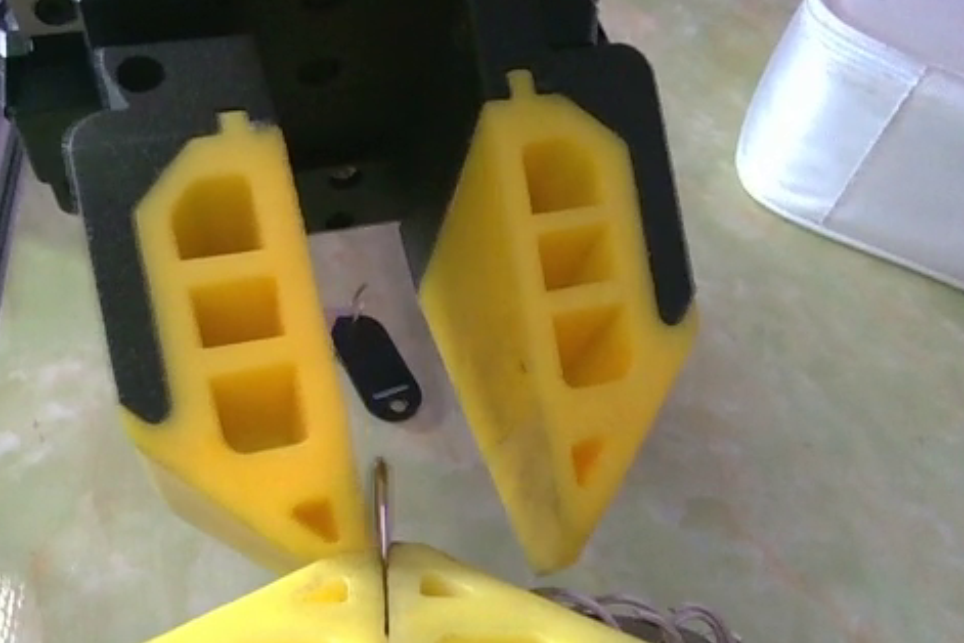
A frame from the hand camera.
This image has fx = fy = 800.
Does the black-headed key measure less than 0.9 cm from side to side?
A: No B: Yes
A

